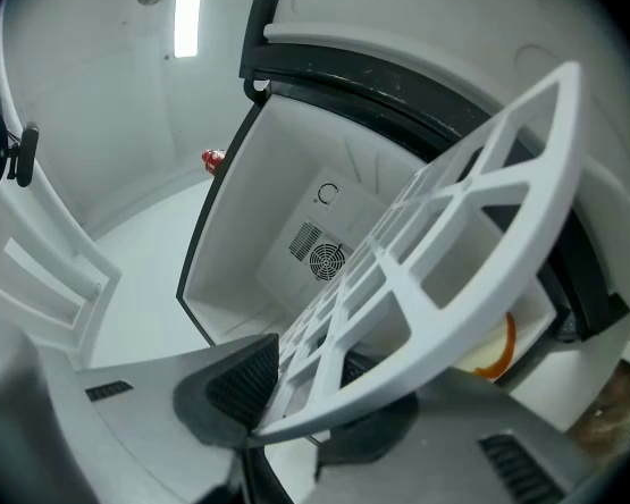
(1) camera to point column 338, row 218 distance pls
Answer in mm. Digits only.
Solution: 360
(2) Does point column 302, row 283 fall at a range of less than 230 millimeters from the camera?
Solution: nope
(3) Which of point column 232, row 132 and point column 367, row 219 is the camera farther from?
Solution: point column 232, row 132
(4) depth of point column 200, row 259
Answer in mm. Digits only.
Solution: 249
